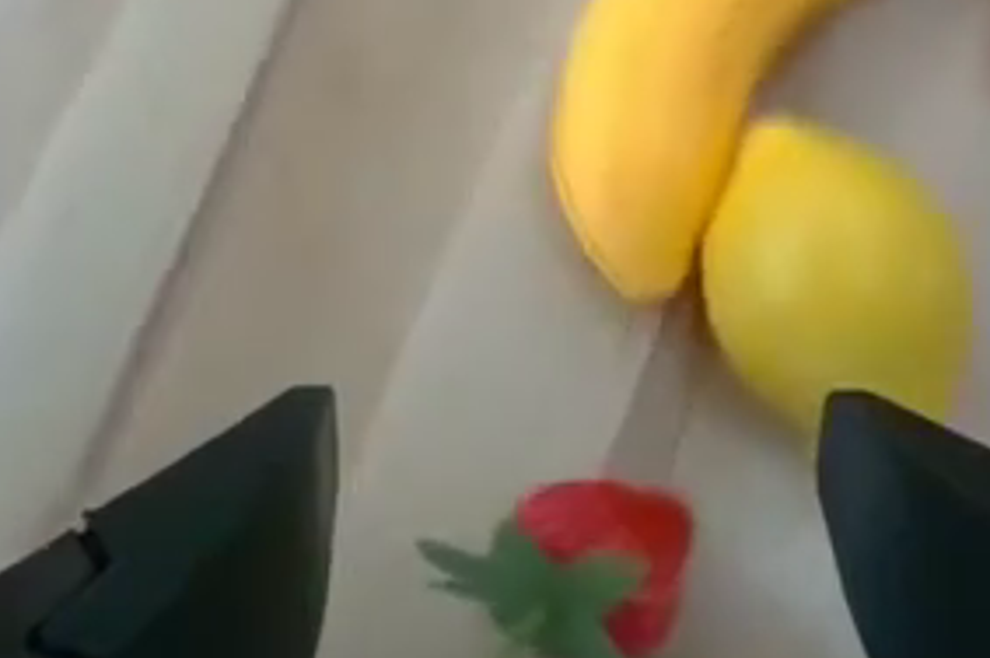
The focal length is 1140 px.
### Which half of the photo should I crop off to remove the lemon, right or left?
Right.

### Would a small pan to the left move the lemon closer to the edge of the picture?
Yes.

